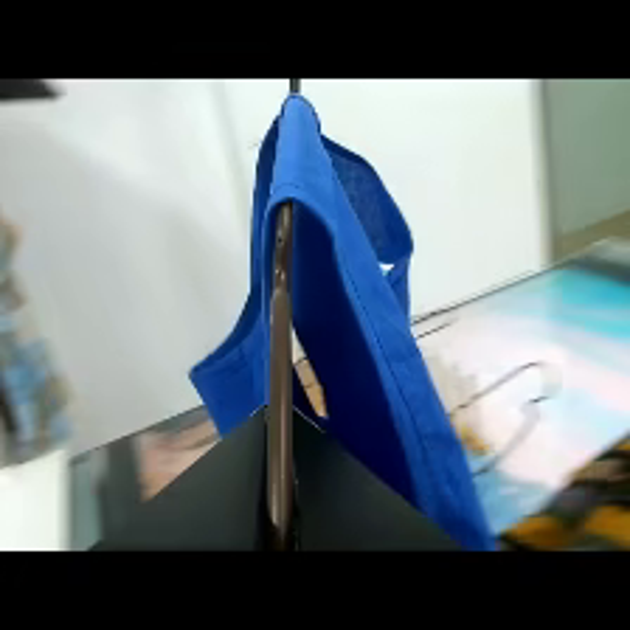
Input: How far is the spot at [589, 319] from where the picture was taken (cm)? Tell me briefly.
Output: Looking through the camera, the spot at [589, 319] is about 105.4 centimetres away.
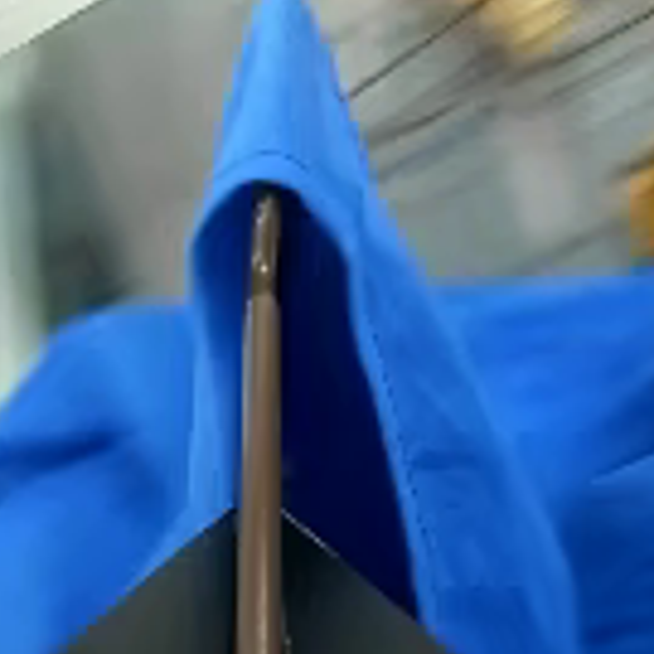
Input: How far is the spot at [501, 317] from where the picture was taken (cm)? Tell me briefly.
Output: Looking through the camera, the spot at [501, 317] is about 54.0 centimetres away.
